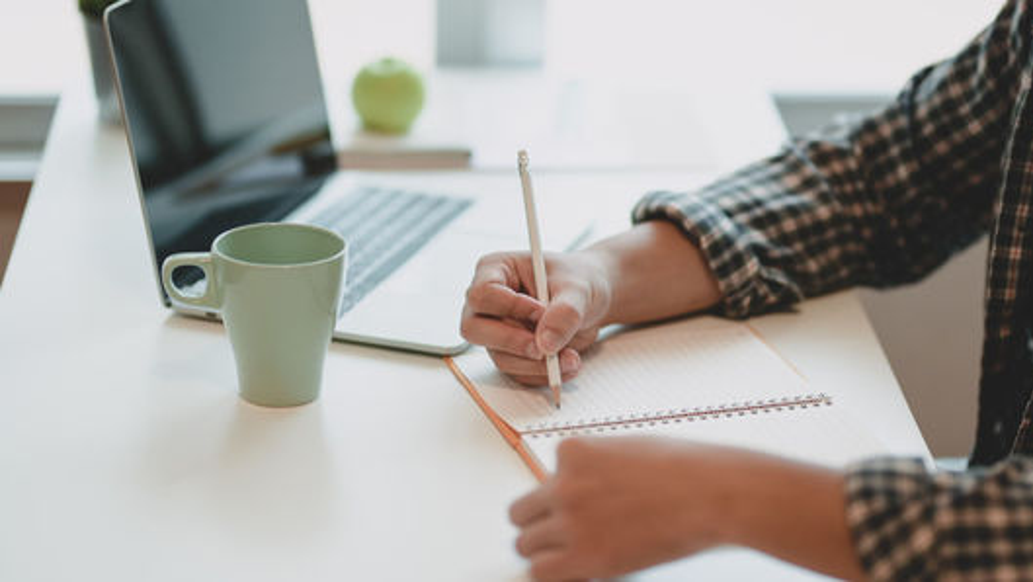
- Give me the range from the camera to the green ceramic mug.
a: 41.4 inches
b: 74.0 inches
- a
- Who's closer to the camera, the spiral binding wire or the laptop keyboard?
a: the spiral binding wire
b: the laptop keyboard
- a
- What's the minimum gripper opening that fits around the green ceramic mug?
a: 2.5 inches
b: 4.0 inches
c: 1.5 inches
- b
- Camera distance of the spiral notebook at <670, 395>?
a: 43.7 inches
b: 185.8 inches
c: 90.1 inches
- a
